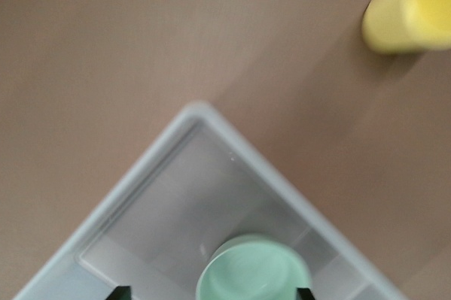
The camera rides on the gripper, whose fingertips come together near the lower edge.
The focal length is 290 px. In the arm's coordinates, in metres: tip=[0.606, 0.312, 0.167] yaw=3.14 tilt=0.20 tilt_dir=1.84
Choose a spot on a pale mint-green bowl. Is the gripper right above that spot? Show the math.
Pale mint-green bowl: pixel (251, 277)
Spot straight below the gripper: (214, 197)
Offset right in the image ≈ 0.040 m
Offset up in the image ≈ -0.102 m
Image right, in the arm's axes = (cos(yaw), sin(yaw)) = (cos(3.14), sin(3.14)) = (-1.000, 0.002)
Image up, in the arm's axes = (-sin(yaw), cos(yaw)) = (-0.002, -1.000)
Move = offset right × image right + offset up × image up = 0.040 × (-1.000, 0.002) + (-0.102) × (-0.002, -1.000) = (-0.040, 0.102) m
New position = tip + move = (0.606, 0.312) + (-0.040, 0.102) = (0.566, 0.414) m
Length of the move = √((-0.040)² + 0.102²) = 0.110 m
Lined up (within 0.02 m)? 0.110 ≥ 0.02, so no
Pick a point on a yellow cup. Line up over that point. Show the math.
Yellow cup: pixel (397, 25)
Spot straight below the gripper: (214, 197)
Offset right in the image ≈ 0.157 m
Offset up in the image ≈ 0.162 m
Image right, in the arm's axes = (cos(yaw), sin(yaw)) = (cos(3.14), sin(3.14)) = (-1.000, 0.002)
Image up, in the arm's axes = (-sin(yaw), cos(yaw)) = (-0.002, -1.000)
Move = offset right × image right + offset up × image up = 0.157 × (-1.000, 0.002) + 0.162 × (-0.002, -1.000) = (-0.157, -0.162) m
New position = tip + move = (0.606, 0.312) + (-0.157, -0.162) = (0.449, 0.150) m
Length of the move = √((-0.157)² + (-0.162)²) = 0.226 m
Already lined up (within 0.02 m)? 0.226 ≥ 0.02, so no
